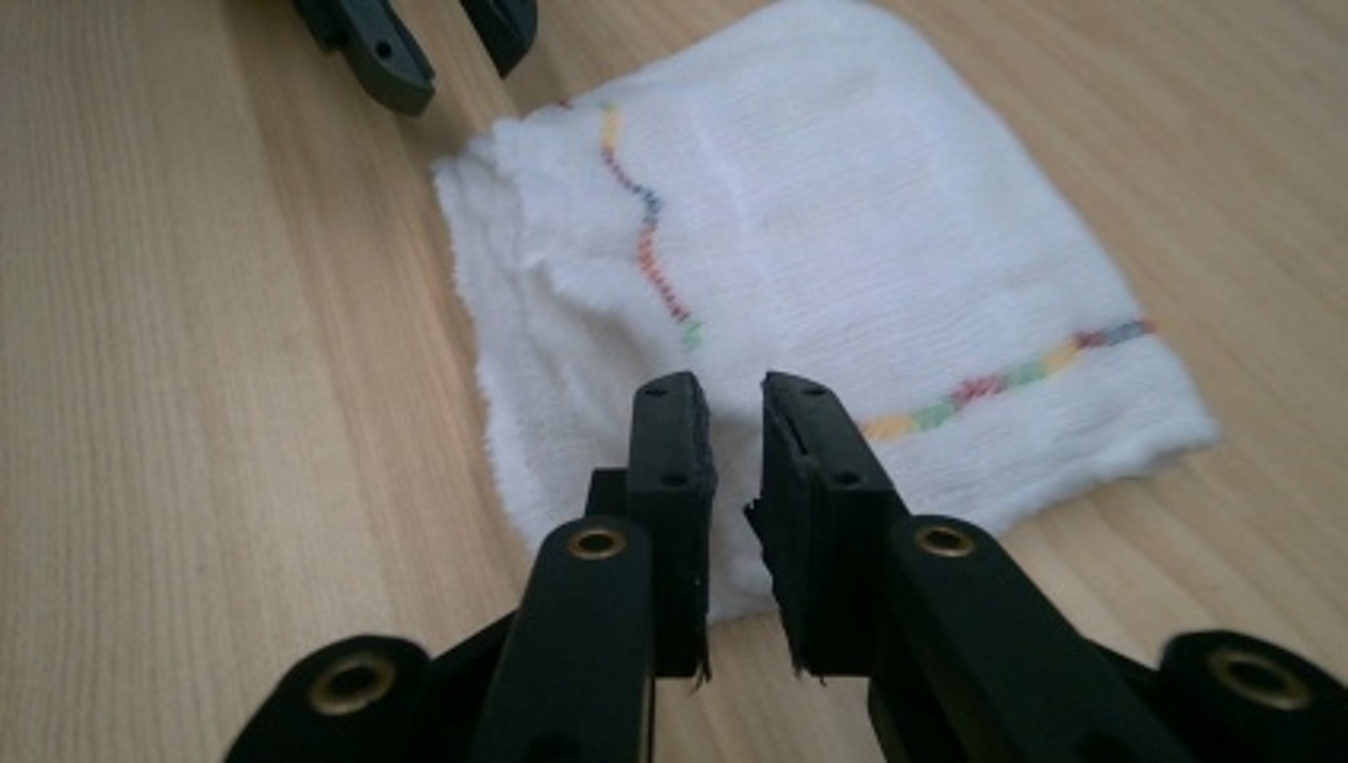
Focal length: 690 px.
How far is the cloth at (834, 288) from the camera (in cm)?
15.6
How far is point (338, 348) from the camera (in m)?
0.157
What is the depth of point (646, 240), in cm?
14.7
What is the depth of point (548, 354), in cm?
13.9
